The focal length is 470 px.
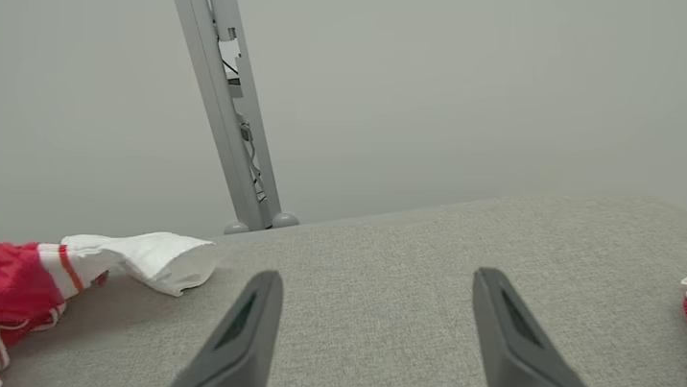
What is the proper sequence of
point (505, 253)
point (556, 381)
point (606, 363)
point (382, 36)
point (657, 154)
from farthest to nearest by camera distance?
point (657, 154) > point (382, 36) > point (505, 253) > point (606, 363) > point (556, 381)

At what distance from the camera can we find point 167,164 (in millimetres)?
652

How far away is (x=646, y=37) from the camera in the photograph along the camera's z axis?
611mm

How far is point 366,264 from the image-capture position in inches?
13.45

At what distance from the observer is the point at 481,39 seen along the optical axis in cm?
61.0

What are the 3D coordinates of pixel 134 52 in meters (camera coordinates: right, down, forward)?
(-0.251, -0.170, 0.591)

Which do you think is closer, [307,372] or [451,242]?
[307,372]

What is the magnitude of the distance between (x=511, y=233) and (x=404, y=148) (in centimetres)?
32.2

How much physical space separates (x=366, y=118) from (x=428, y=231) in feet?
1.00

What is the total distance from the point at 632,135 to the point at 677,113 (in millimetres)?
69

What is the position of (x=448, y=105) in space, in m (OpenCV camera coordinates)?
(0.143, -0.119, 0.645)

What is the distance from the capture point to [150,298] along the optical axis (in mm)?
331

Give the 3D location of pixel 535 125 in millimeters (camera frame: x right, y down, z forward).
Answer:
(271, -95, 661)

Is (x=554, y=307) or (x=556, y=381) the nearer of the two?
(x=556, y=381)

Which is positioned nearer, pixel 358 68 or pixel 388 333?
pixel 388 333

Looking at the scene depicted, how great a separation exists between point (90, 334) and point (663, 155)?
29.80 inches

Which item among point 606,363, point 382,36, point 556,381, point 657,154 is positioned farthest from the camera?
point 657,154

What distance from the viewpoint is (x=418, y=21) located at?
599mm

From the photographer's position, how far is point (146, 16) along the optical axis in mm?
576

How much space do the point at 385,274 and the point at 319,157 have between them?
1.198 ft

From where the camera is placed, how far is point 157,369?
0.869ft

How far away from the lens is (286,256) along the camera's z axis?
0.37m

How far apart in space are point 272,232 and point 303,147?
0.894 feet
